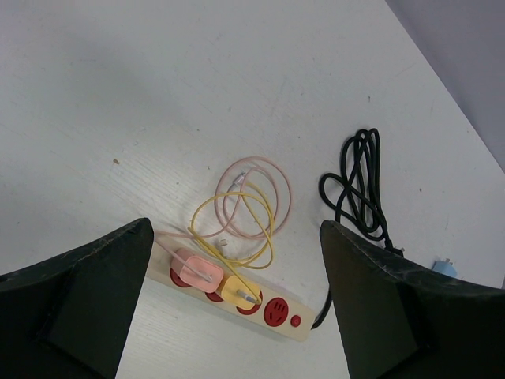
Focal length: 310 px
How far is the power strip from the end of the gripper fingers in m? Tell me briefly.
The power strip is 0.286m away.
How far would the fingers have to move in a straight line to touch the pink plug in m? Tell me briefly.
Close to 0.172m.
